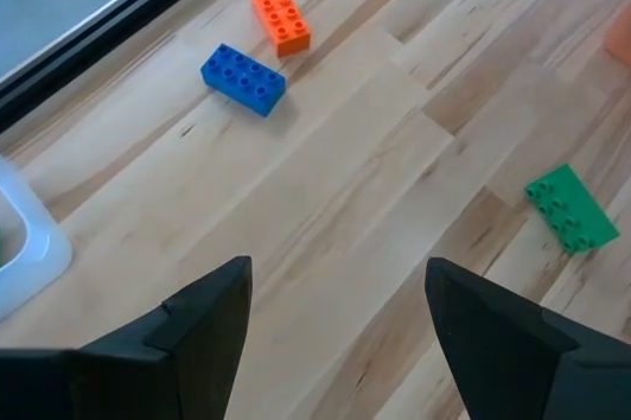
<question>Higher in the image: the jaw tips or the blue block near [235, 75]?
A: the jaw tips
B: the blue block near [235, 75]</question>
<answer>B</answer>
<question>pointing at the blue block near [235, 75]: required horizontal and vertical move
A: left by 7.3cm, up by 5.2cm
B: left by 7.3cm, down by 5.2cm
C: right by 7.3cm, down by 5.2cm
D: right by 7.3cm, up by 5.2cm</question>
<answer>A</answer>
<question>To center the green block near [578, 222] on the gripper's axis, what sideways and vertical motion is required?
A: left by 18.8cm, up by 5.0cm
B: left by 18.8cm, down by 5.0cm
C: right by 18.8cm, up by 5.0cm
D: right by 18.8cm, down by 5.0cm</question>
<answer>D</answer>
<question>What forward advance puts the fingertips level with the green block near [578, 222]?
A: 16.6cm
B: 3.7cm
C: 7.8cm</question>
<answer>A</answer>
